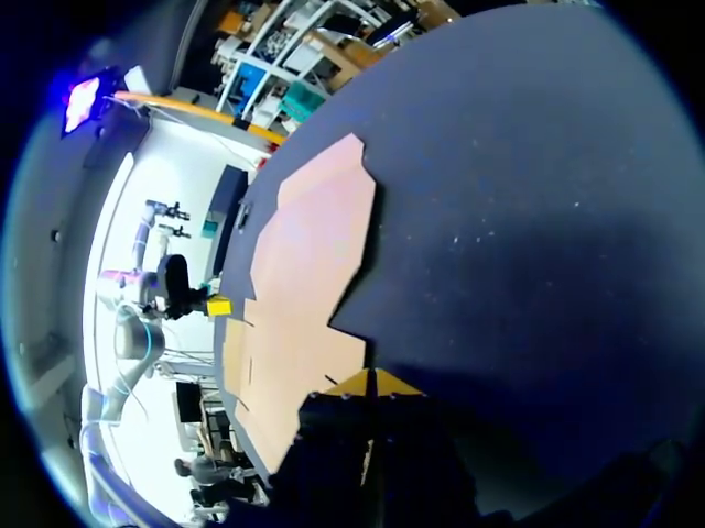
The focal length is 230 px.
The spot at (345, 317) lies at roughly 0.157 meters from the camera.
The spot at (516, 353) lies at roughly 0.076 meters from the camera.
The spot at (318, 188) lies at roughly 0.232 meters from the camera.
